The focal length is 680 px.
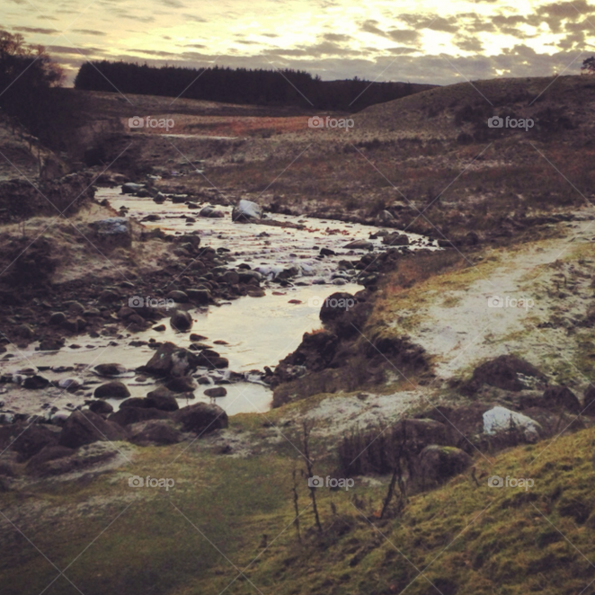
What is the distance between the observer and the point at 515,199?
90.5ft

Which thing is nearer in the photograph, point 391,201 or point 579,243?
point 579,243

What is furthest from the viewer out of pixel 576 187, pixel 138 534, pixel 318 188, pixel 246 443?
pixel 318 188

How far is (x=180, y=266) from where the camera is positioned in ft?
60.2

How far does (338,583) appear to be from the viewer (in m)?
4.29

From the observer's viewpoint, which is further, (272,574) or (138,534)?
(138,534)

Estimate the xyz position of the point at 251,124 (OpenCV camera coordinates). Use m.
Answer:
(-4.49, -16.84, 66.41)

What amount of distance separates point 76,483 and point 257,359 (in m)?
5.82

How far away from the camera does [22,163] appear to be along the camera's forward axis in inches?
755

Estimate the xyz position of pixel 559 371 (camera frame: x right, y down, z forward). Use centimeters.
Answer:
(364, 103, 943)

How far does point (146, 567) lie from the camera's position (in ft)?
16.6

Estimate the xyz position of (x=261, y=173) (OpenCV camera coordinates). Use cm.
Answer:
(-222, -758, 4185)

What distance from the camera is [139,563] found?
5134mm

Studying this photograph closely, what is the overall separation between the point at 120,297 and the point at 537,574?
13130 mm

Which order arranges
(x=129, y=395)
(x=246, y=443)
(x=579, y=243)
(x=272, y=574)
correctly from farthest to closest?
(x=579, y=243) → (x=129, y=395) → (x=246, y=443) → (x=272, y=574)

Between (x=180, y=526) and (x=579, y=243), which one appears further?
(x=579, y=243)

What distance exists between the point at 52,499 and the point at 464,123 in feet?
159

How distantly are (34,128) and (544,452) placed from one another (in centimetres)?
3474

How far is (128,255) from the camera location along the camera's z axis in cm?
1787

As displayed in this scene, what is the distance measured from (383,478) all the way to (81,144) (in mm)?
48408

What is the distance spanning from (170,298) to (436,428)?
10290 millimetres

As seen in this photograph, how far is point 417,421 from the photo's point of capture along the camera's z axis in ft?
22.3

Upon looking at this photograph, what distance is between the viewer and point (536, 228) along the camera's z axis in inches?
762
